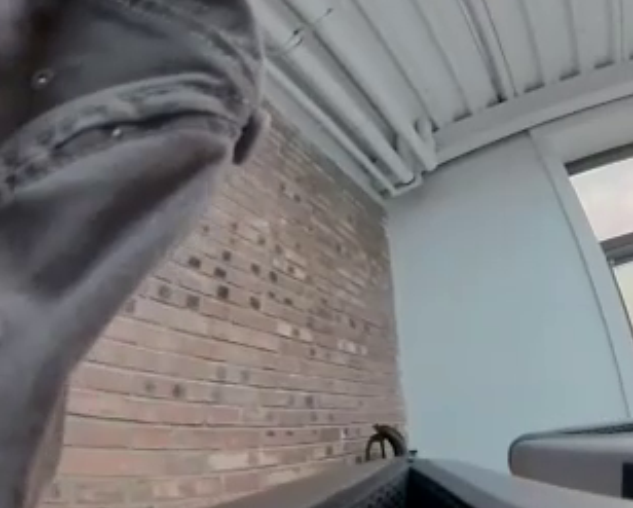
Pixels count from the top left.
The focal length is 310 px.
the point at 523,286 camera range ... 1.263m
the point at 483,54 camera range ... 1.463m
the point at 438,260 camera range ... 1.653m
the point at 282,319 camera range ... 1.065m
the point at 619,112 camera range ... 1.204m
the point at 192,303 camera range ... 0.848m
